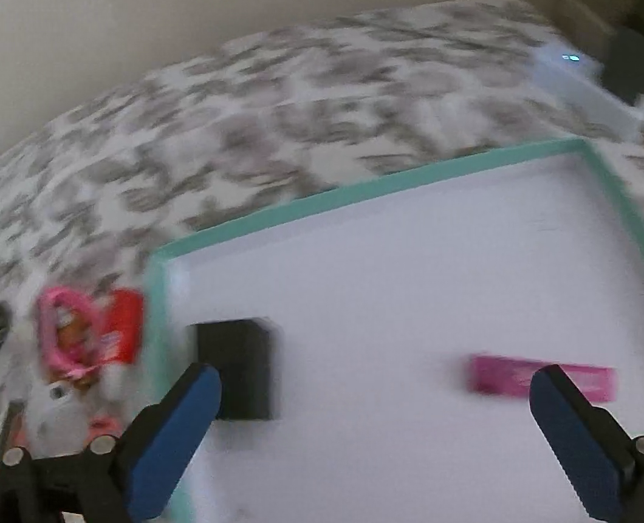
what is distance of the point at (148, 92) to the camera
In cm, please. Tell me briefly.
I'd say 38.2 cm.

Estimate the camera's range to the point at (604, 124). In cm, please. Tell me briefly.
Estimated at 23.0 cm.

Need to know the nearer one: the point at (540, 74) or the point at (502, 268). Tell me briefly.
The nearer one is the point at (502, 268).

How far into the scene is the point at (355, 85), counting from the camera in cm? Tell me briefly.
The point at (355, 85) sits about 30.0 cm away.

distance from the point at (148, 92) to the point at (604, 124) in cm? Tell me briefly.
I'd say 47.7 cm.

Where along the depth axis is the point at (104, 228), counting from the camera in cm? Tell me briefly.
Estimated at 28.9 cm.

